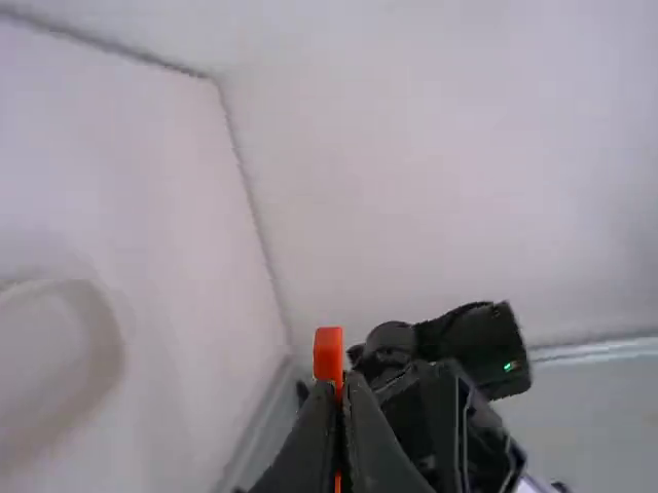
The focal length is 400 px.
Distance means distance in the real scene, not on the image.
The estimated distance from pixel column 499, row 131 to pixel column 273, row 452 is 81.0 cm.
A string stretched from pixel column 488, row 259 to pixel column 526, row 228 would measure 10.8 cm.
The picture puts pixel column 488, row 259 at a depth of 93.5 cm.
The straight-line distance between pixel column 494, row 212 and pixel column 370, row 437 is 91.8 cm.
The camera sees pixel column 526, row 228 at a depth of 90.3 cm.
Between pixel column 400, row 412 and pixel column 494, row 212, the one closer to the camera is pixel column 400, row 412.
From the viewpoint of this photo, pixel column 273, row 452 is 78.3 cm away.
